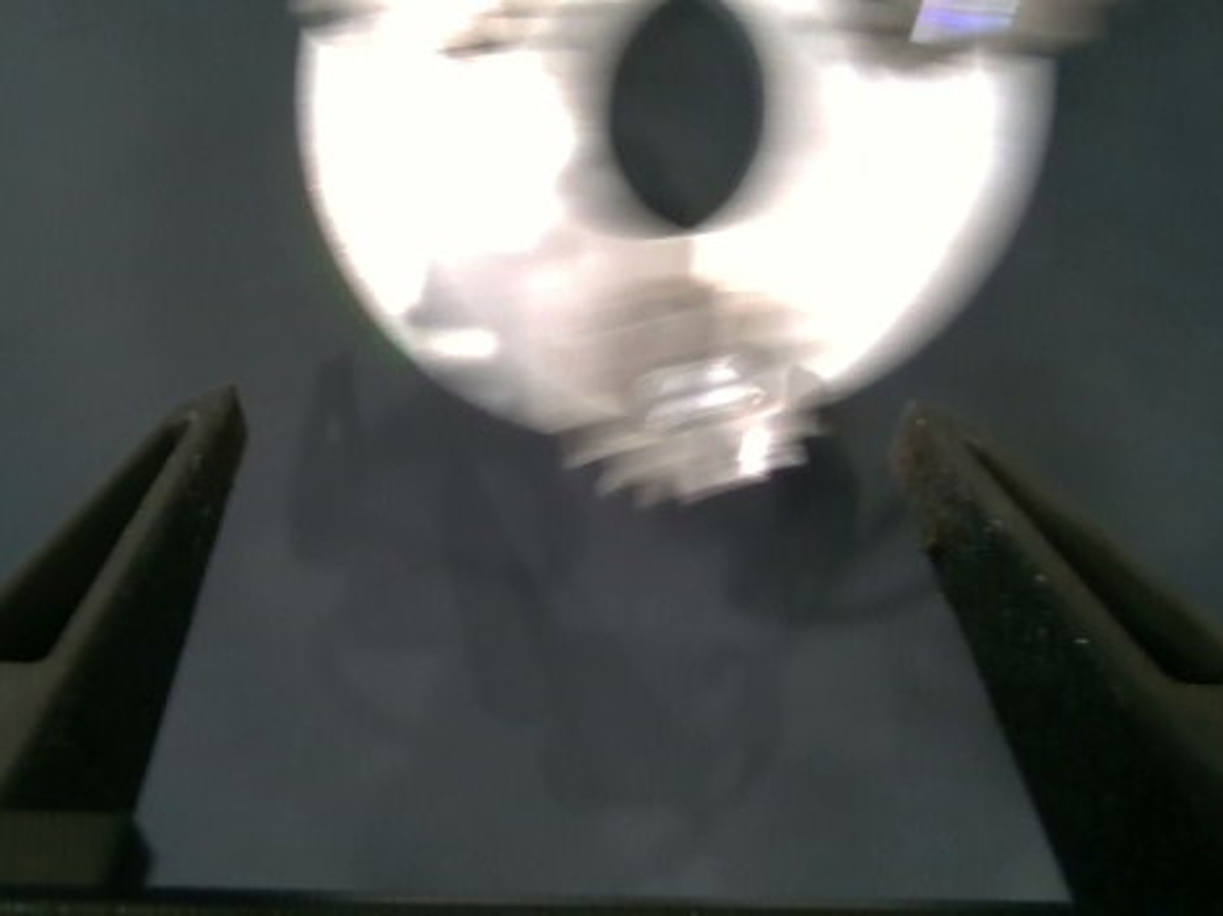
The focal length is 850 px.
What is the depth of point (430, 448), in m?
0.195
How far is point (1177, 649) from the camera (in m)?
0.082
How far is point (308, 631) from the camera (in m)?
0.206
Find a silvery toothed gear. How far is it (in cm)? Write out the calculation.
Location: (641, 334)
Edges: (331, 240), (1005, 240)
Span in the image = 1005 - 331 = 674 px
True span ≈ 14.8 cm
Depth = focal length * true span / span in the image = 850 * 14.8 / 674 = 18.7 cm
